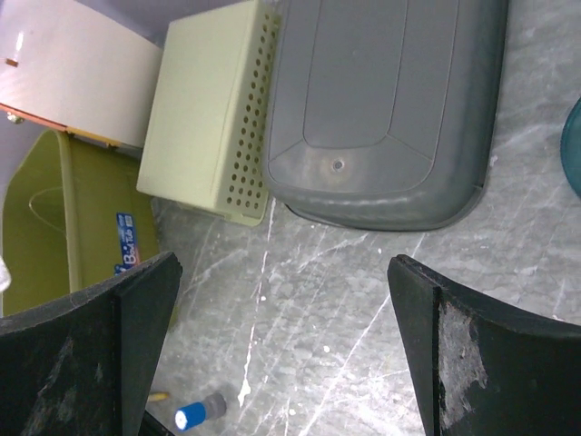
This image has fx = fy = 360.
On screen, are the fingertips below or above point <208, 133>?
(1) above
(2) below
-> (2)
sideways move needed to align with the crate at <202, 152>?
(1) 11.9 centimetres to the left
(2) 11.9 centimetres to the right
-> (1)
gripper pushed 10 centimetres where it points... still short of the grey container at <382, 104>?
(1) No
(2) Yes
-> (2)
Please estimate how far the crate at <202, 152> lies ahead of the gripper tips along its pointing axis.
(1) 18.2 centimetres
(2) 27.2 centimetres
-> (2)
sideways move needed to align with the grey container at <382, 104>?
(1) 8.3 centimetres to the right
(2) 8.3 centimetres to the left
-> (1)
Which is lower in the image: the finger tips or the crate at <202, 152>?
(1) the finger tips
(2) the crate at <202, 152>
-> (1)
